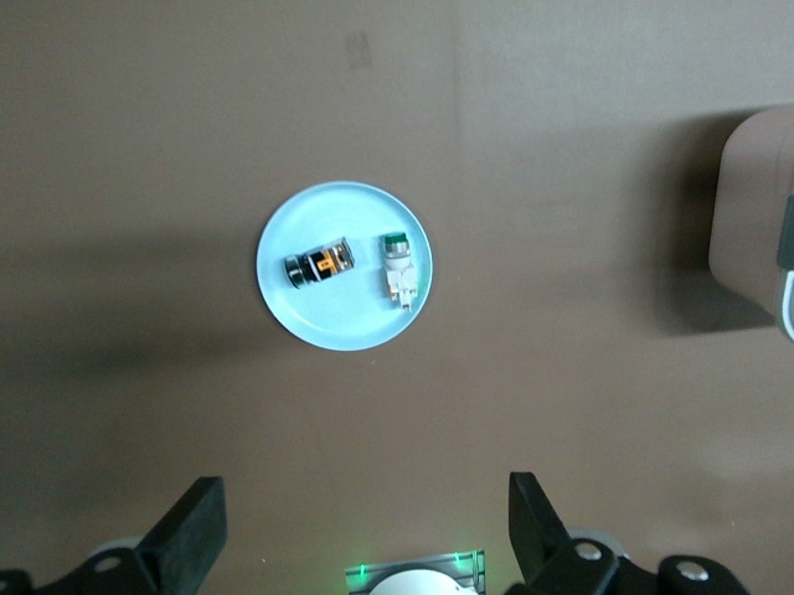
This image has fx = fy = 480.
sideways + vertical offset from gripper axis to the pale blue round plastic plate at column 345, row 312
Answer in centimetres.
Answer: 5.3 centimeters left and 1.6 centimeters up, roughly.
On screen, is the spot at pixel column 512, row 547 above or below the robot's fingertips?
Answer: In the image, the spot at pixel column 512, row 547 is below the robot's fingertips.
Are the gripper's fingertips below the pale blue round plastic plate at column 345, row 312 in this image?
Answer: Yes.
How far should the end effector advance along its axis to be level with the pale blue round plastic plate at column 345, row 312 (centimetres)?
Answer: Something like 38.2 centimeters.
